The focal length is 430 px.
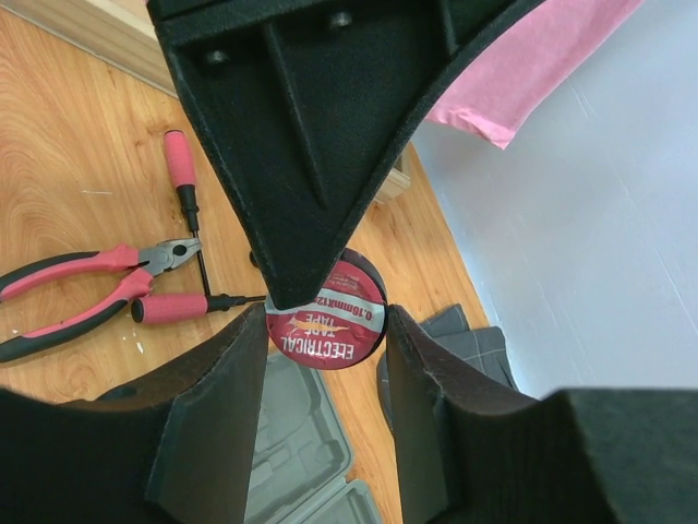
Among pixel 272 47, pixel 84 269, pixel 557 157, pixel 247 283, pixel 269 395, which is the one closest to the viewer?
pixel 272 47

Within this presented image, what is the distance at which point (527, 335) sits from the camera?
63.1cm

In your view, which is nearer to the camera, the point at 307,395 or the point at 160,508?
the point at 160,508

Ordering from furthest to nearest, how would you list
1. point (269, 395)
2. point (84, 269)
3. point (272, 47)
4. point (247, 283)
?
point (247, 283)
point (269, 395)
point (84, 269)
point (272, 47)

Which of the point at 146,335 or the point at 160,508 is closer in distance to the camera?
the point at 160,508

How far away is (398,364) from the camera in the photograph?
4.51 inches

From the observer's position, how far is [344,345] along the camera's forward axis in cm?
14.3

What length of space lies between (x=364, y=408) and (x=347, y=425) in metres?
0.029

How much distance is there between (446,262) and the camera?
2.099 feet

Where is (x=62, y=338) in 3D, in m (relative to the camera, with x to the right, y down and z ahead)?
(-0.188, 0.053, 0.279)

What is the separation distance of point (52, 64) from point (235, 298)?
253mm

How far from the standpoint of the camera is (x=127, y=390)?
75 mm

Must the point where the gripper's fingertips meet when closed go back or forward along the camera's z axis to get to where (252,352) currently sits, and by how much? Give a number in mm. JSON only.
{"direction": "back", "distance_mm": 31}

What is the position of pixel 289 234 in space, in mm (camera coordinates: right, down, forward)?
(-16, -7, 119)

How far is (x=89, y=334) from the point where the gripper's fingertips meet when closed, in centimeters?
23.8

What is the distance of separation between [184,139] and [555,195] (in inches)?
18.66

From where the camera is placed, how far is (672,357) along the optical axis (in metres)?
0.509

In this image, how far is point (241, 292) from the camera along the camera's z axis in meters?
0.396

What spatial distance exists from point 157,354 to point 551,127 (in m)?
0.549

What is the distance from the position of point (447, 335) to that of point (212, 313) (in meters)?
0.313

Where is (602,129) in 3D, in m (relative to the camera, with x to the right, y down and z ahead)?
(0.321, -0.162, 0.526)

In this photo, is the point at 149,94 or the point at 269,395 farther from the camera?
the point at 149,94

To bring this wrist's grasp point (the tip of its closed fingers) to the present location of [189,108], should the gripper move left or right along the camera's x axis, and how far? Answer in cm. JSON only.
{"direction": "left", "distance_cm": 2.9}

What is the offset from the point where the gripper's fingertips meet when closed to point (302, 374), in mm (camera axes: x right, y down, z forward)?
(-34, 89, 248)

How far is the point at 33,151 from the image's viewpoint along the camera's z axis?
1.062 ft

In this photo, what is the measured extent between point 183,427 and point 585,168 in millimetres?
603

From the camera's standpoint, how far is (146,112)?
15.78 inches
